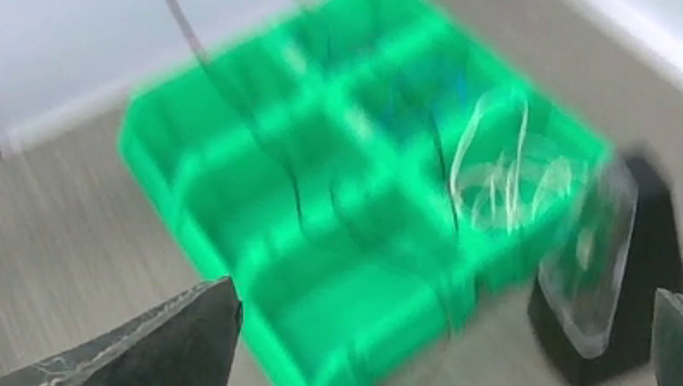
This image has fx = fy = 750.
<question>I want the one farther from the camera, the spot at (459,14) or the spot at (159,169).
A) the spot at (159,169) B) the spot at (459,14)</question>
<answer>B</answer>
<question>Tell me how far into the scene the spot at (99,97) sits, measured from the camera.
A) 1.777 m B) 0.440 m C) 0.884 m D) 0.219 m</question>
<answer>C</answer>
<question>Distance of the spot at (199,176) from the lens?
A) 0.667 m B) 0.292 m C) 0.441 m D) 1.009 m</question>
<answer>A</answer>
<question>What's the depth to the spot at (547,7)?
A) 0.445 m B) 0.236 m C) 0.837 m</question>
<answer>C</answer>
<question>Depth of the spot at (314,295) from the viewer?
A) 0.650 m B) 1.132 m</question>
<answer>A</answer>
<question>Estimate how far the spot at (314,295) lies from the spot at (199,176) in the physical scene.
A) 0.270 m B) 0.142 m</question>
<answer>B</answer>
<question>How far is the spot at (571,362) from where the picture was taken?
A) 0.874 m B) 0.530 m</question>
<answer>B</answer>
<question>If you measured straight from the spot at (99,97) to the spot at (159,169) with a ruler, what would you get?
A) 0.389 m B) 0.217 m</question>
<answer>B</answer>
